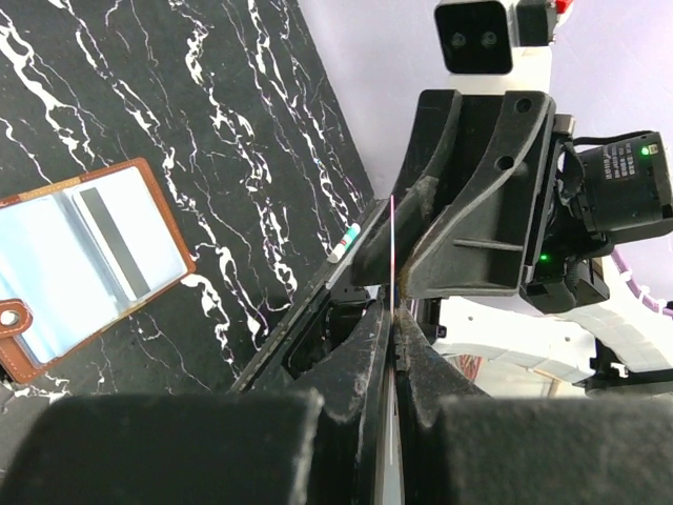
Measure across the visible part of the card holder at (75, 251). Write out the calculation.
Real size ≈ 10.2 cm
Edges: (27, 193), (91, 338)
Size in pixels = √((91 − 27)² + (338 − 193)²) = 158 px
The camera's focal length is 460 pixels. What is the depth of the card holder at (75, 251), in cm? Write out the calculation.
Depth = focal length × real size ÷ size in pixels = 460 × 10.2 ÷ 158 = 29.7 cm
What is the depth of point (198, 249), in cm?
41.1
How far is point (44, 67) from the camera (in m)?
0.311
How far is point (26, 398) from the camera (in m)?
0.278
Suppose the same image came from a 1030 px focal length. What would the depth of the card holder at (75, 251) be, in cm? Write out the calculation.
Depth = focal length × real size ÷ size in pixels = 1030 × 10.2 ÷ 158 = 66.5 cm
